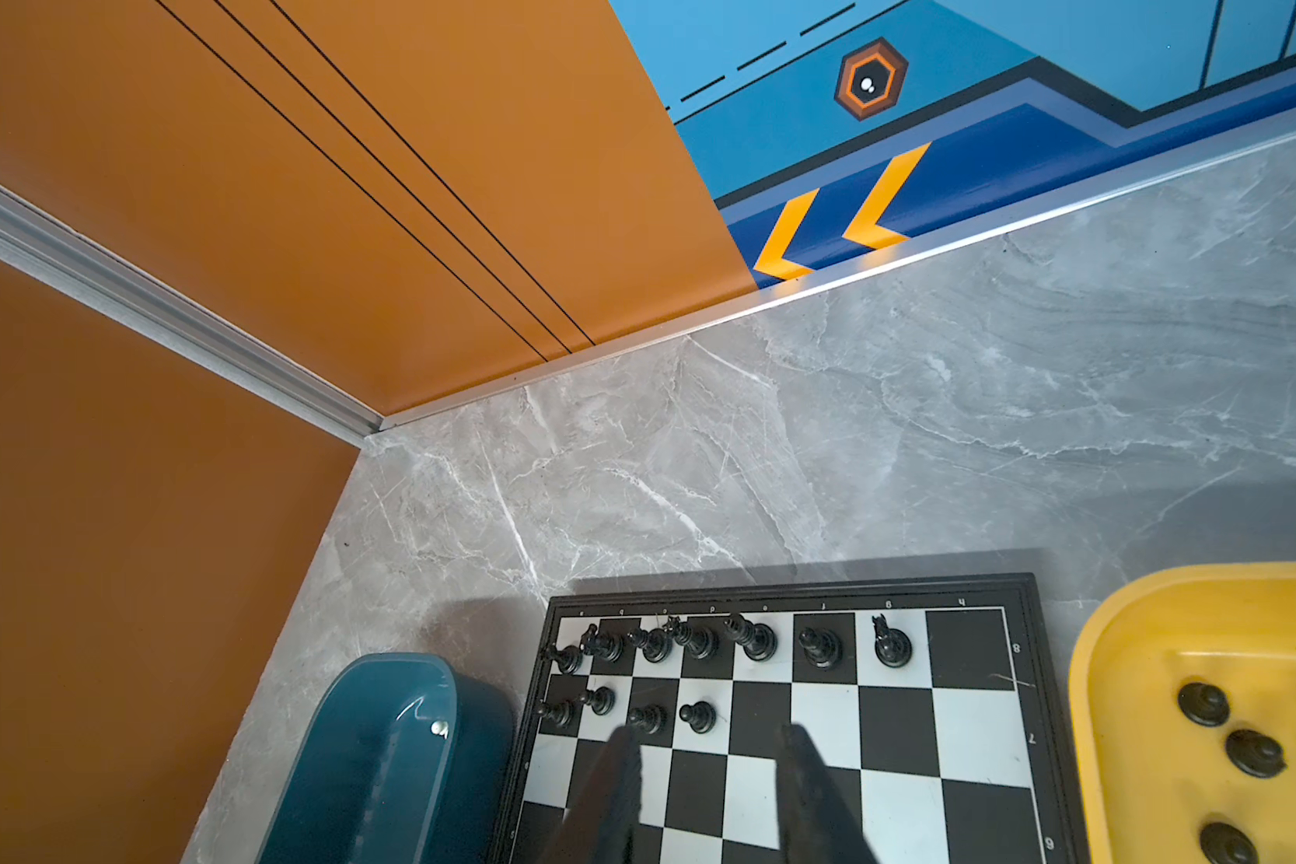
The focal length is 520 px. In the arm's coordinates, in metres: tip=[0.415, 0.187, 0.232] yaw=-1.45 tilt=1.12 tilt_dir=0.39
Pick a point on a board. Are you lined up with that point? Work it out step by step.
Board: at (937, 736)
Where the gripper would land if lowered vertically: (907, 792)
Error right in the image ~ 0.018 m
Error up in the image ~ 0.020 m
Image right, in the arm's axes = (cos(yaw), sin(yaw)) = (cos(-1.45), sin(-1.45)) = (0.121, -0.993)
Image up, in the arm's axes = (-sin(yaw), cos(yaw)) = (0.993, 0.121)
Move = error right * image right + error up * image up = 0.018 * (0.121, -0.993) + 0.020 * (0.993, 0.121) = (0.022, -0.015) m
Goal = tip + move = (0.415, 0.187) + (0.022, -0.015) = (0.437, 0.172) m
Length of the move = sqrt(0.022**2 + (-0.015)**2) = 0.027 m
Lined up (within 0.02 m)? 0.027 >= 0.02, so no
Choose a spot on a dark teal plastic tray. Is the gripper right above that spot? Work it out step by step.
Dark teal plastic tray: at (378, 837)
Where the gripper would land if lowered vertically: (907, 792)
Error right in the image ~ -0.394 m
Error up in the image ~ -0.019 m
Image right, in the arm's axes = (cos(yaw), sin(yaw)) = (cos(-1.45), sin(-1.45)) = (0.121, -0.993)
Image up, in the arm's axes = (-sin(yaw), cos(yaw)) = (0.993, 0.121)
Move = error right * image right + error up * image up = -0.394 * (0.121, -0.993) + (-0.019) * (0.993, 0.121) = (-0.067, 0.389) m
Goal = tip + move = (0.415, 0.187) + (-0.067, 0.389) = (0.348, 0.576) m
Length of the move = sqrt((-0.067)**2 + 0.389**2) = 0.395 m
Lined up (within 0.02 m)? 0.395 >= 0.02, so no
